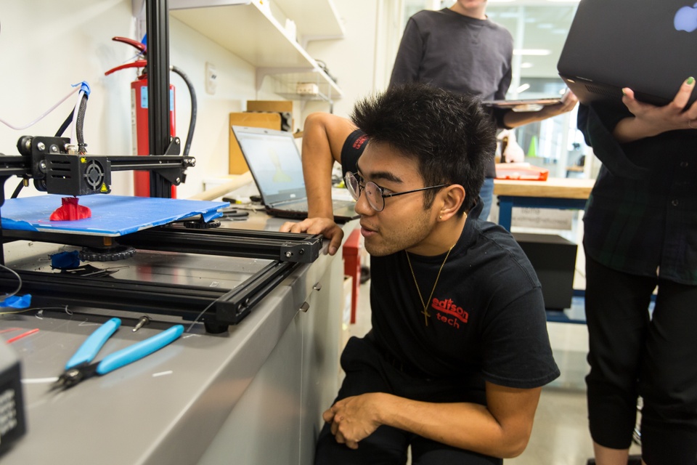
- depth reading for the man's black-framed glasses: 93.0 cm.
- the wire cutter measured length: 14.5 cm.
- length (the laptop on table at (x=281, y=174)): 39.9 cm.
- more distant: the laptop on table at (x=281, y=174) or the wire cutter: The laptop on table.
